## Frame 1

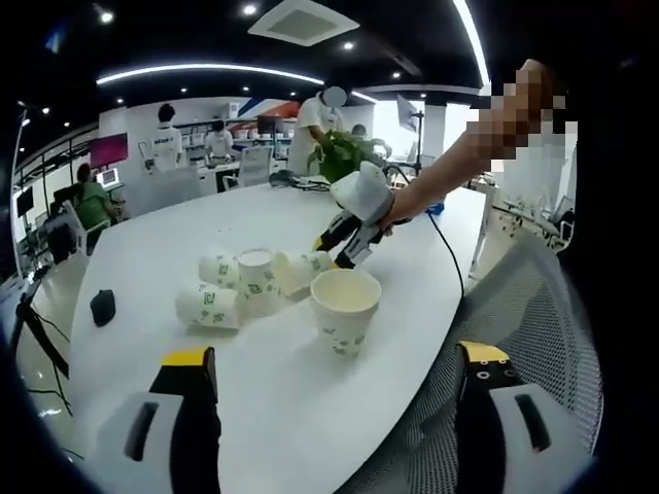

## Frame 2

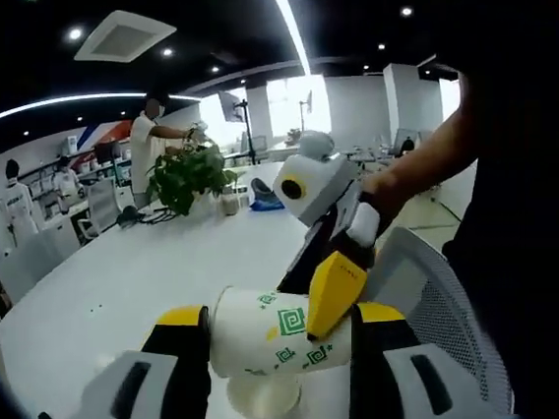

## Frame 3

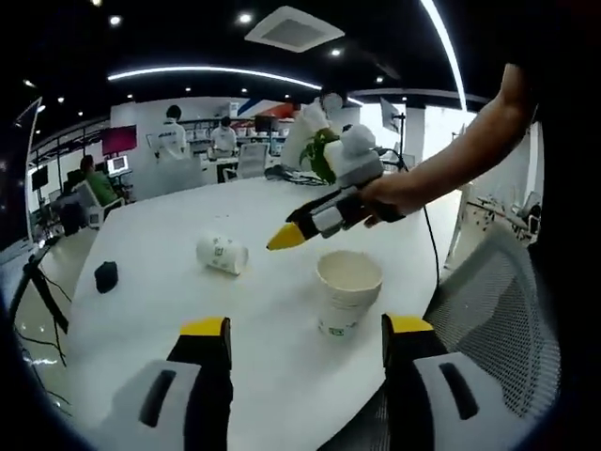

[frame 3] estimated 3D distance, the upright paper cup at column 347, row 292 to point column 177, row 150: 2.51 meters.
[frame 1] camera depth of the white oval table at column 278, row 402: 0.19 meters.
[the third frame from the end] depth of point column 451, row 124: 4.25 meters.
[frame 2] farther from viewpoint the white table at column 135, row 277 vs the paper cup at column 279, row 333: The white table.
